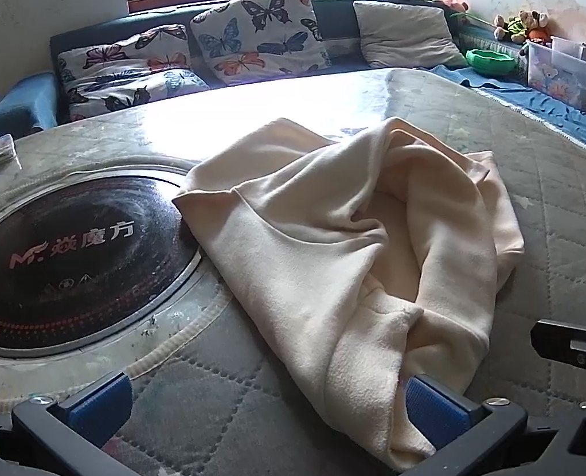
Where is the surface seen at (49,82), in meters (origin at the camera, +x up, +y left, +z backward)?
(0.675, 1.000, -1.503)

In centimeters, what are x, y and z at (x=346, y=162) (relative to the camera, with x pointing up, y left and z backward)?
(5.6, -3.9, -31.3)

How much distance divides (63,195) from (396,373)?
0.35 meters

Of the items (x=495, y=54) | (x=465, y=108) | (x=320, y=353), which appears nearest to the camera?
(x=320, y=353)

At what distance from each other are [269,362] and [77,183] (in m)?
0.30

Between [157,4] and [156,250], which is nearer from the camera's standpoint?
[156,250]

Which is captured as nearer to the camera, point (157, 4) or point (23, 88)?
point (23, 88)

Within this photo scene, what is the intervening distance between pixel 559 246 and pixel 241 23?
6.190 feet

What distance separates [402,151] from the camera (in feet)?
1.04

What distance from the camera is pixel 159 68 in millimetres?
1727

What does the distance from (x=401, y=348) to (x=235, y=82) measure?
1.79 metres

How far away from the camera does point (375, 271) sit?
0.26 metres

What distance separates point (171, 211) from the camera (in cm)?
35.1

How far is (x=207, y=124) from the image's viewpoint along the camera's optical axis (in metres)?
0.51

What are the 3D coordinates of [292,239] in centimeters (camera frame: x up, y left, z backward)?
(-0.1, 0.1, -28.7)

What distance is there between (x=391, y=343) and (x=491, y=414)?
0.11 metres

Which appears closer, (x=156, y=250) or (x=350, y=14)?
(x=156, y=250)

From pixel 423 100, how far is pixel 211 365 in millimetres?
501

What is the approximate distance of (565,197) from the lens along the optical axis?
1.177ft

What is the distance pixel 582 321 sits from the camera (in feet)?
0.79

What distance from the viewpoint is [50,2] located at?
1581 mm

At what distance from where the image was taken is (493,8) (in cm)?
219.0

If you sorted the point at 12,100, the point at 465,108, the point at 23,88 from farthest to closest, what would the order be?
the point at 23,88, the point at 12,100, the point at 465,108
